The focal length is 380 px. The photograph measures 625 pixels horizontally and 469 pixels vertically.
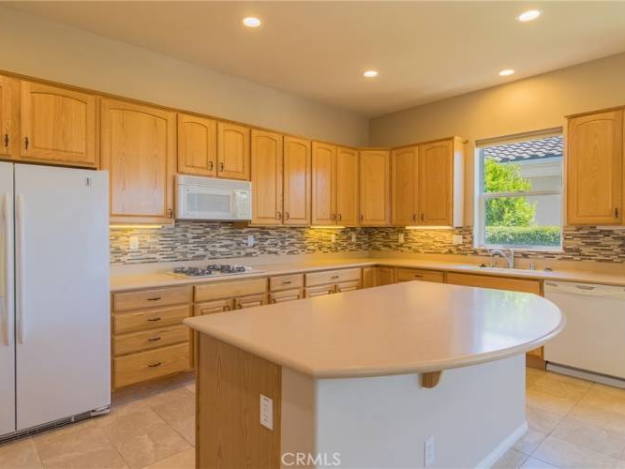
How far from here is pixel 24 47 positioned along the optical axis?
2.70 m

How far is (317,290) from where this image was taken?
3955 millimetres

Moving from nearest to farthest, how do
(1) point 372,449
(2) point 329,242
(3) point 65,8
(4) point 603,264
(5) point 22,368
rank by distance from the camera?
(1) point 372,449, (5) point 22,368, (3) point 65,8, (4) point 603,264, (2) point 329,242

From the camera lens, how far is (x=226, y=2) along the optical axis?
256 centimetres

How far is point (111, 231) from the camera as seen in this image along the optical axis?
3125 mm

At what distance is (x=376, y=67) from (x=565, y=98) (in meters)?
1.85

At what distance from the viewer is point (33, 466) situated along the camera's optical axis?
199cm

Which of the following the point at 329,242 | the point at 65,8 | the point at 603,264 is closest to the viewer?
the point at 65,8

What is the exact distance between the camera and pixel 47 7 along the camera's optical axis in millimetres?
2628

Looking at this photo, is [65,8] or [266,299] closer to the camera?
[65,8]

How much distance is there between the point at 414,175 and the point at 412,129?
2.31ft

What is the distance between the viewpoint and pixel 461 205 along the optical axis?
14.5 ft

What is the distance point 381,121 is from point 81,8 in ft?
12.1

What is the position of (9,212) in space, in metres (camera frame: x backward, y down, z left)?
(-2.15, -0.13, 1.75)

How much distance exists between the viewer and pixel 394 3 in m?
2.58

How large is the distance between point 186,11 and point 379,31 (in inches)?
56.8

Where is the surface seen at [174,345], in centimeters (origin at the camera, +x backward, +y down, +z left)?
(-291, 86, 107)

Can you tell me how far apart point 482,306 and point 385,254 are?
3262mm

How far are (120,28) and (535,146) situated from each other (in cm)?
405

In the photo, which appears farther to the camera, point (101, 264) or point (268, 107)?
point (268, 107)

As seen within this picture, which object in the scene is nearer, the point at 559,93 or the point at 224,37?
the point at 224,37

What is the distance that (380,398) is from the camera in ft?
4.53

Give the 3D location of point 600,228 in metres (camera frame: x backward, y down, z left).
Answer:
(-3.52, -0.06, -2.64)
